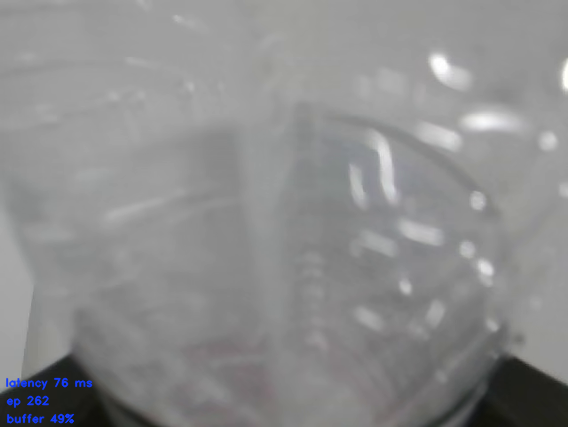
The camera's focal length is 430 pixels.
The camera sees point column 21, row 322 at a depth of 36.3cm.
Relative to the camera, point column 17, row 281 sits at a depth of 35.8cm.
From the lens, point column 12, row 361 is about 34.8cm away.
